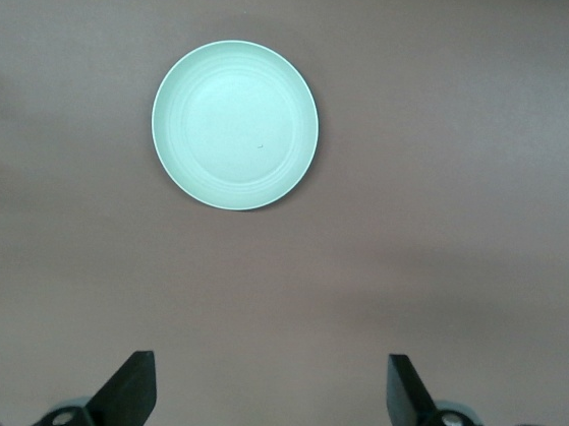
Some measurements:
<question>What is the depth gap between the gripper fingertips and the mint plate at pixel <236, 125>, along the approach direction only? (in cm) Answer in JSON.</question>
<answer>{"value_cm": 41.1}</answer>
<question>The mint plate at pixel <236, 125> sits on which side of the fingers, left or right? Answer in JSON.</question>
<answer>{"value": "left"}</answer>
